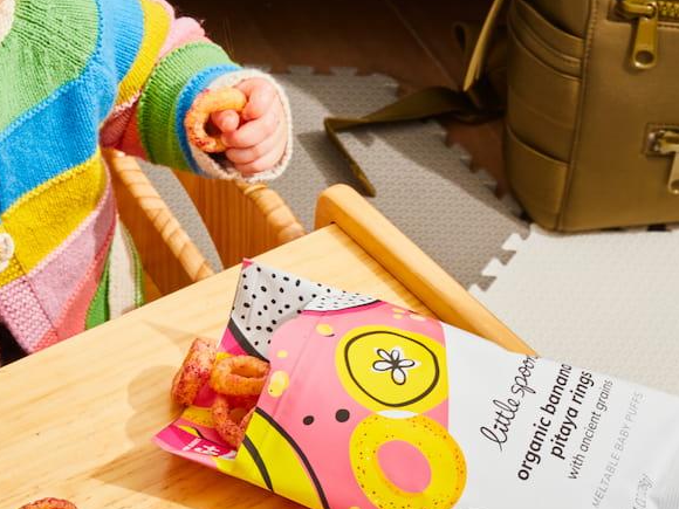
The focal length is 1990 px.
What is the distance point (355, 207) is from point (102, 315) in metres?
0.22

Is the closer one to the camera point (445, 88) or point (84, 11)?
point (84, 11)

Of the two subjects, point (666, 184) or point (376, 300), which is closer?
point (376, 300)

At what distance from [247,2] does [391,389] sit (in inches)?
43.2

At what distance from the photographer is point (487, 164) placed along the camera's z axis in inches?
72.4

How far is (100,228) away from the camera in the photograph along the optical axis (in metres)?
1.21

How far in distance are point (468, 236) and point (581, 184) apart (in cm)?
11

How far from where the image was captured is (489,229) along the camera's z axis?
5.79ft

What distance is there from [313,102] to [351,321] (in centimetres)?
91

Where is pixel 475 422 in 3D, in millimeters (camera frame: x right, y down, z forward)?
(65, 80, 953)

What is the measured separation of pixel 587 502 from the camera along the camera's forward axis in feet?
3.05

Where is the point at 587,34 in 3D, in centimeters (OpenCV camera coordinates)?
(20, -18, 165)

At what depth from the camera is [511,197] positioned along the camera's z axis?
180 cm

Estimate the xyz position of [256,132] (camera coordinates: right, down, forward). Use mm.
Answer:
(-47, -70, 1139)

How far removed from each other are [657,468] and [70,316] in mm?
414

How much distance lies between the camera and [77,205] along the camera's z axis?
1.17 metres

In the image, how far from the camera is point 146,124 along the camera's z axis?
118 centimetres

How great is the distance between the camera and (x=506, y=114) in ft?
5.83

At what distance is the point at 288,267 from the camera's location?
3.58 ft

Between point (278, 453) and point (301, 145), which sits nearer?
point (278, 453)

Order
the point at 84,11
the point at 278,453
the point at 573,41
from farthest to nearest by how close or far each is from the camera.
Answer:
the point at 573,41, the point at 84,11, the point at 278,453

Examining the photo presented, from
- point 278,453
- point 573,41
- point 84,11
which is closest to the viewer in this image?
point 278,453

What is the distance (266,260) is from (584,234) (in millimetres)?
700
